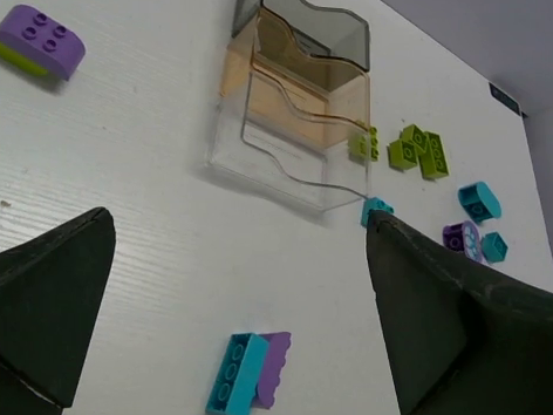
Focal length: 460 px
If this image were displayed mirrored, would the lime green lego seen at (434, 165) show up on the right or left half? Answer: Left.
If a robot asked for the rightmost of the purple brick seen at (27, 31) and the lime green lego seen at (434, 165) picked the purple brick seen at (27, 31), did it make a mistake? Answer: Yes.
